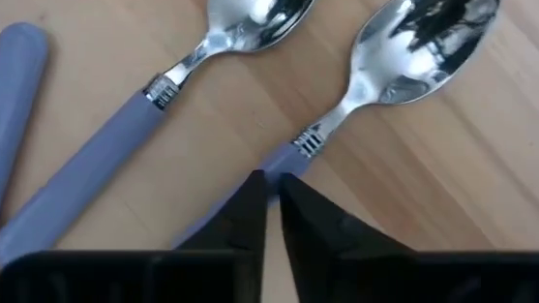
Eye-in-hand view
> What is the length of the pale lavender handle at (43, 220) at its widest or tallest, whichever is longer in inches?
3.0
> Is the pale lavender handle at (43, 220)'s width under 1 in? (yes/no)
yes
> Report the depth value at the pale lavender handle at (43, 220). In inches, please.
4.1
